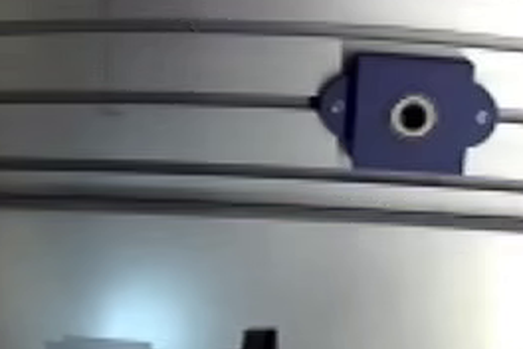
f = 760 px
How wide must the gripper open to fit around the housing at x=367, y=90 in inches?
3.0 in
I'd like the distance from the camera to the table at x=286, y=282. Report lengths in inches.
21.5 in
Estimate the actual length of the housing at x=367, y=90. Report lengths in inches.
4.9 in
